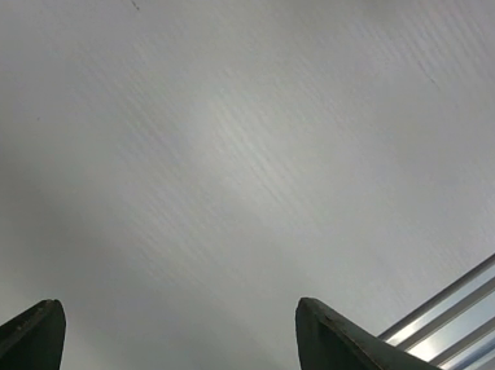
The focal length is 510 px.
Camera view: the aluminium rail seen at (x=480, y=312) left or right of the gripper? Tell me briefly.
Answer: My answer: right.
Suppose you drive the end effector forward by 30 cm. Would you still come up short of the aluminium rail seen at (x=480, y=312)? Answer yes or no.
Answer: No.
